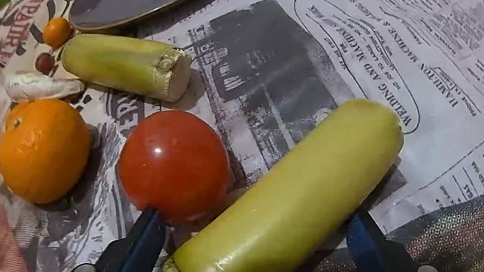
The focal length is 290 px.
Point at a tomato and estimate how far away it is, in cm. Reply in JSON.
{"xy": [173, 166], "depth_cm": 10.5}
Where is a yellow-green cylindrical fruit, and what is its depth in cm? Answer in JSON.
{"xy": [286, 210], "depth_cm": 9.6}
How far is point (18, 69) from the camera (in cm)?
26.3
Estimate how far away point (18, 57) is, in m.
0.272
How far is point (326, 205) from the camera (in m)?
0.098
